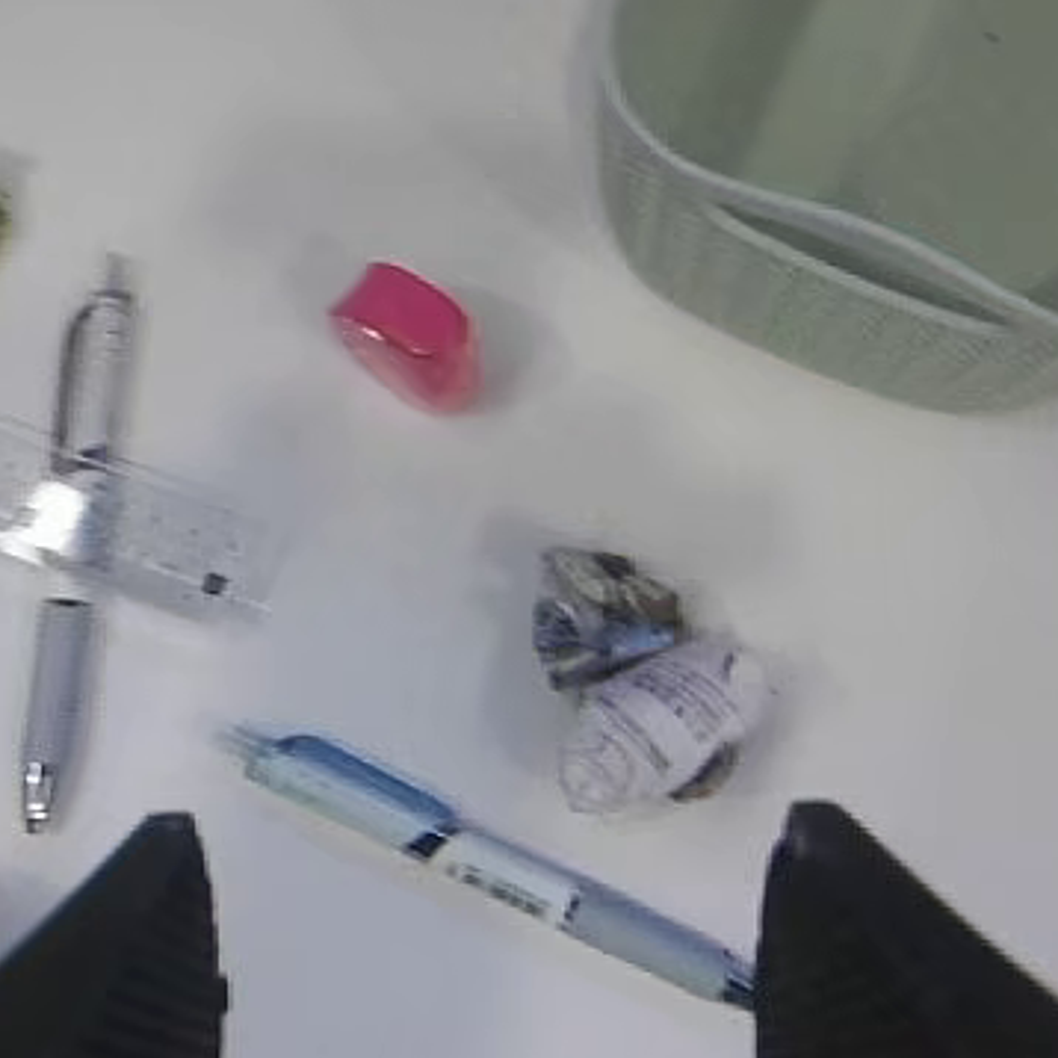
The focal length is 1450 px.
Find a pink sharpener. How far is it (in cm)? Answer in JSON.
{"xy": [403, 335], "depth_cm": 34.7}
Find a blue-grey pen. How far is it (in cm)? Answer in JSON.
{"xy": [486, 867], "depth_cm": 33.9}
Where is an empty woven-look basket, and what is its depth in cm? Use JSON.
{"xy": [870, 276], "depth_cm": 30.6}
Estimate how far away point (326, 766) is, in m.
0.346
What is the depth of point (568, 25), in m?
0.410
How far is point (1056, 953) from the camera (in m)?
0.343
